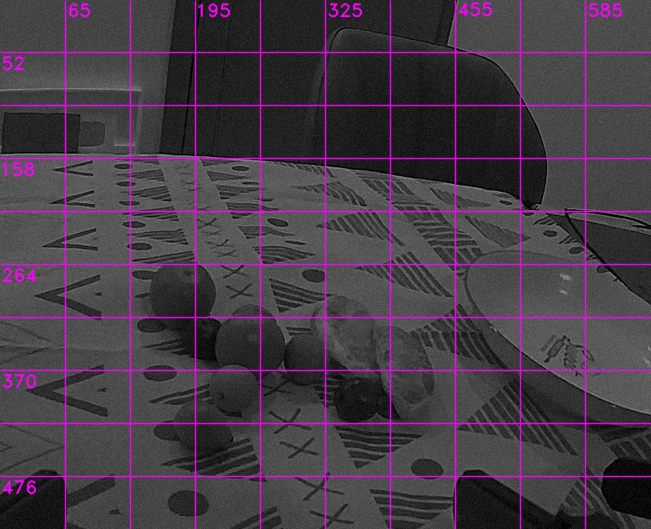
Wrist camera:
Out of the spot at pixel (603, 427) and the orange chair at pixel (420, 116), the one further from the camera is the orange chair at pixel (420, 116).
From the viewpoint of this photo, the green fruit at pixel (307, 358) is 12.7 in away.
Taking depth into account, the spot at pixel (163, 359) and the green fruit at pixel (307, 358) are 3.2 in apart.
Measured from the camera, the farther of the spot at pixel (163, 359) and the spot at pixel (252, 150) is the spot at pixel (252, 150).
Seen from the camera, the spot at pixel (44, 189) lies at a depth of 19.4 in.
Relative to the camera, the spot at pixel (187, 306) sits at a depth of 13.2 in.
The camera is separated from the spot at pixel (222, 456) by 10.5 in.
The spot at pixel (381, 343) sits 13.4 in from the camera.
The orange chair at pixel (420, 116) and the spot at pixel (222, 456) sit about 32.1 in from each other.
